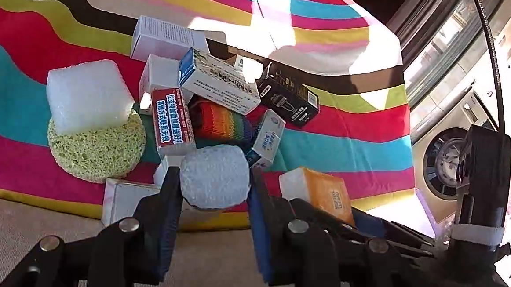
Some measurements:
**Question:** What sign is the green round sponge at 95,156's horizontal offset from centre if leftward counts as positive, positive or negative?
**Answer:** Positive

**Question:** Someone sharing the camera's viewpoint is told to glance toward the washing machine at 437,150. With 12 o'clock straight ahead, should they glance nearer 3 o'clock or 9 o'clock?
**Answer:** 3 o'clock

